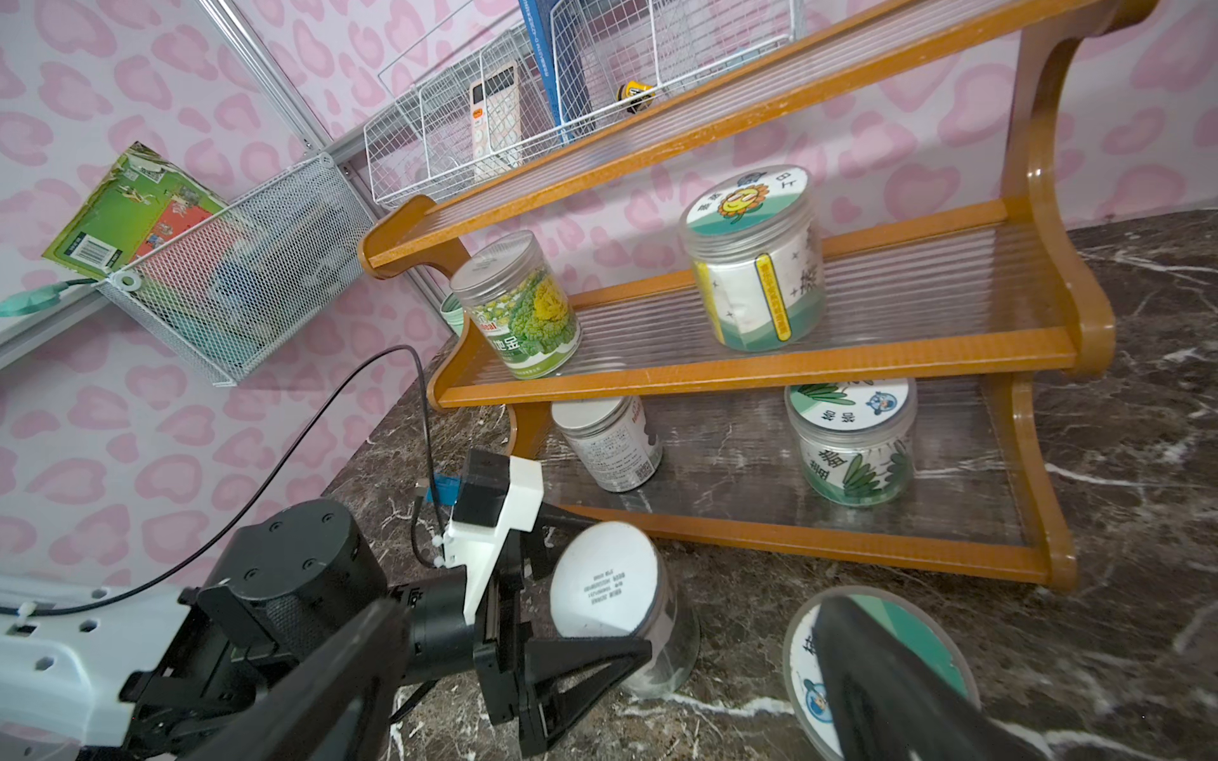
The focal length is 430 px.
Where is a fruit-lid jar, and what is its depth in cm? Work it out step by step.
Location: (750, 236)
Opposite edges: (694, 270), (821, 249)
Apparent span = √((821 − 694)² + (270 − 249)²) = 129 px
Real span ≈ 7.9 cm
Depth = focal length × real span ÷ apparent span = 430 × 7.9 ÷ 129 = 26.3 cm
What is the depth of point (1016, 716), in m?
0.244
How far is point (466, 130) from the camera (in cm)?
64.1
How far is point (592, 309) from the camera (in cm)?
45.5
